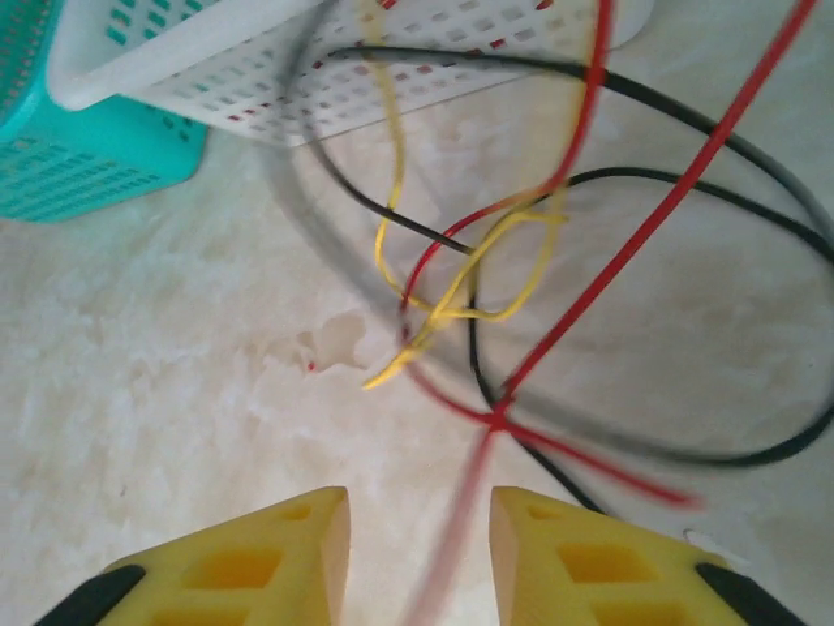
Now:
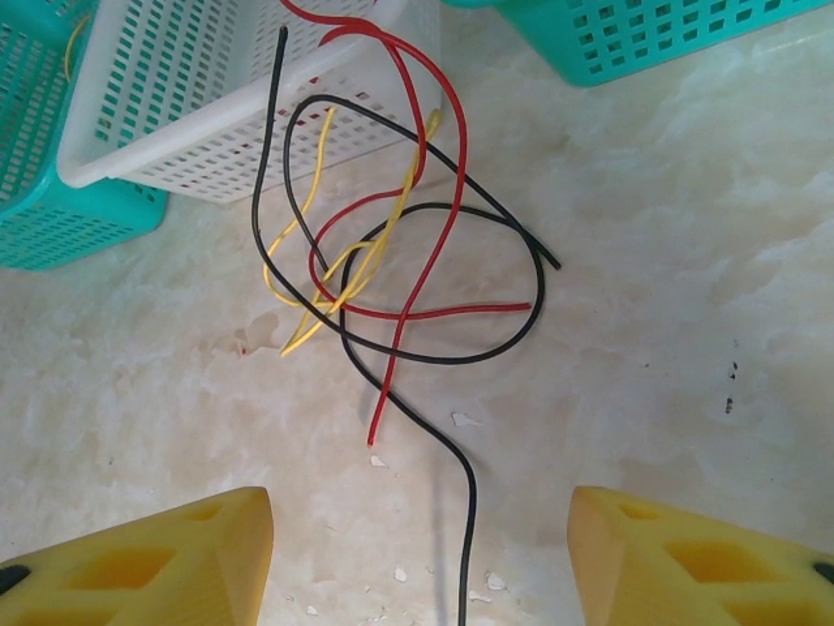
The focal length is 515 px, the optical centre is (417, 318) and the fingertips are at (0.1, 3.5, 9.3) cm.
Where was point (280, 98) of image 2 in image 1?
out of view
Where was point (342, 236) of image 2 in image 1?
[467, 207]
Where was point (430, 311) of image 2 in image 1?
[630, 340]
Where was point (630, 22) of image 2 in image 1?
out of view
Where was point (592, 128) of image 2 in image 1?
out of view
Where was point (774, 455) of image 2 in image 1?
out of view
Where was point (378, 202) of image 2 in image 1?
[530, 159]
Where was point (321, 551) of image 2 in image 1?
out of view
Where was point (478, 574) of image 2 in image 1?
out of view
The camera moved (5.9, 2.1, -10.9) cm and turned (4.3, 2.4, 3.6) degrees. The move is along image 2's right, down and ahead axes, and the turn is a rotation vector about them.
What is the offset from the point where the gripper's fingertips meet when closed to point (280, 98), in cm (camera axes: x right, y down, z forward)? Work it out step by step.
In image 1: out of view, so can't triangulate
Depth by eye ≈ 23.8 cm
Right of the camera = (x − centre x) × depth ÷ focal length = (280 − 417) × 23.8 ÷ 515 = -6.3 cm
Down from the camera = (y − centre y) × depth ÷ focal length = (98 − 318) × 23.8 ÷ 515 = -10.2 cm
Offset = (right, down, depth) − fingertips = (-6.3, -10.2, 23.8) − (0.1, 3.5, 9.3) = (-6.4, -13.7, 14.5) cm
Between the fingers? no
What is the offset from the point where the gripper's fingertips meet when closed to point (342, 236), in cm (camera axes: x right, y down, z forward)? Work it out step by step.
In image 1: (467, 207)
Lens distortion: small
With the camera's turn undone = (467, 207) rotated by (-4.3, -2.4, -3.6) degrees = (439, 245)
Parallax in x = 439 − 342 = 97 px
Pixels from centre = 439 − 417 = 22 px
Depth = (focal length × move right − pixels from centre × move ahead) ÷ parallax = (515 × 5.9 − 22 × (-10.9)) ÷ 97 = (3038.5 − (-239.8)) ÷ 97 = 3278.3 ÷ 97 = 33.8 cm
Right of the camera = (x − centre x) × depth ÷ focal length = (342 − 417) × 33.8 ÷ 515 = -4.9 cm
Down from the camera = (y − centre y) × depth ÷ focal length = (236 − 318) × 33.8 ÷ 515 = -5.4 cm
Offset = (right, down, depth) − fingertips = (-4.9, -5.4, 33.8) − (0.1, 3.5, 9.3) = (-5.0, -8.9, 24.5) cm
Between the fingers? no
